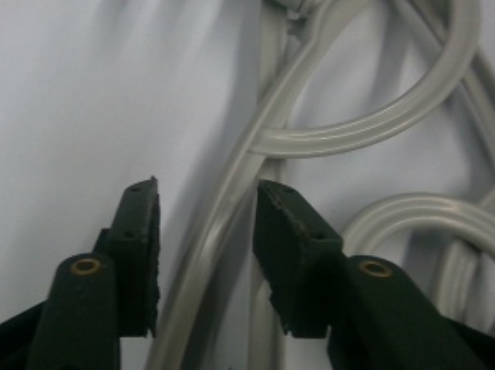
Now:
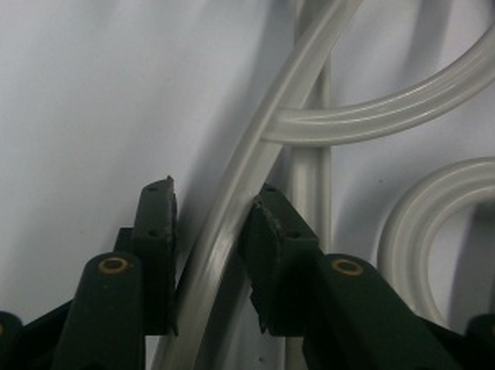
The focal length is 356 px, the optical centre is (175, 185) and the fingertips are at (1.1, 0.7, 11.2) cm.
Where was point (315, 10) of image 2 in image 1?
[292, 51]
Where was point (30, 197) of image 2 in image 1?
[27, 206]
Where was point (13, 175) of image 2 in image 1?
[13, 186]
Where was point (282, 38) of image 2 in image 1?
[250, 83]
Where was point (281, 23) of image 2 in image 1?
[250, 71]
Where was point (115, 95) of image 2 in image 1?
[113, 120]
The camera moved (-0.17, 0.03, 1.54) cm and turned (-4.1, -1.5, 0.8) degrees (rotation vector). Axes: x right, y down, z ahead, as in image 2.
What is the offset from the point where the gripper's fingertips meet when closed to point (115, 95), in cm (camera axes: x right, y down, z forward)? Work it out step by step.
In image 1: (113, 120)
Lens distortion: small
With the camera's turn undone = (113, 120) rotated by (4.1, 1.5, -0.8) degrees = (121, 94)
Shift in x = 121 - 115 = 6 px, too small to triangulate
Depth by eye ≈ 13.6 cm
Right of the camera = (x - centre x) · depth / focal length = (115 - 175) · 13.6 / 356 = -2.3 cm
Down from the camera = (y - centre y) · depth / focal length = (95 - 185) · 13.6 / 356 = -3.4 cm
Offset = (right, down, depth) - fingertips = (-2.3, -3.4, 13.6) - (1.1, 0.7, 11.2) = (-3.4, -4.1, 2.4) cm
Between the fingers? no
